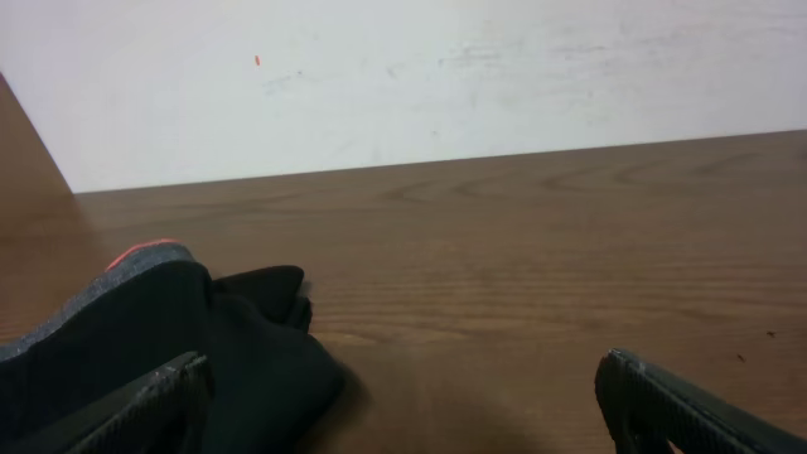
Prompt: How much more must the gripper move forward for its fingers to be level with the dark garment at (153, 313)?
Response: 13 cm.

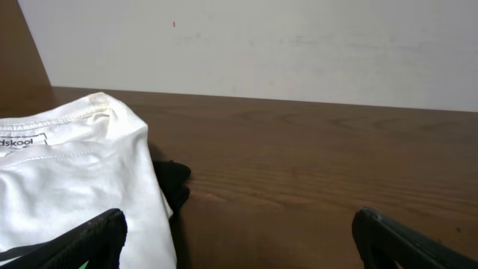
Prompt: How much more must the gripper move forward for its fingers to be level with the white T-shirt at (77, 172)?
Response: 12 cm.

